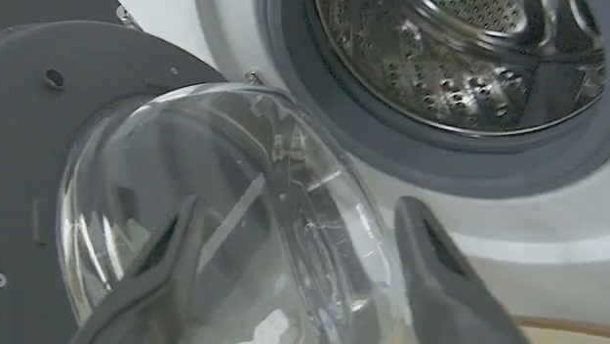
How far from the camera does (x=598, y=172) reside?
399 mm

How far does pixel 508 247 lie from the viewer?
0.503 m

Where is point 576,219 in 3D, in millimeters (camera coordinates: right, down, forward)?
(243, 41, 434)

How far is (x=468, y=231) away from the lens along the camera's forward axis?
52.3 centimetres

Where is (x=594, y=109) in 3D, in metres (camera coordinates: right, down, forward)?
(0.231, -0.050, 0.394)

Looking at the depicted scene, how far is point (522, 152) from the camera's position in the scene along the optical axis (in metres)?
0.467

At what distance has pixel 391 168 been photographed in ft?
1.802

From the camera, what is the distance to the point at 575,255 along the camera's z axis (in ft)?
1.491

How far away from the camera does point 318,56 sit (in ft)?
1.820

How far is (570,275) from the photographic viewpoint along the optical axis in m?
0.472

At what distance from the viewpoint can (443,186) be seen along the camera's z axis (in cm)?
51.9
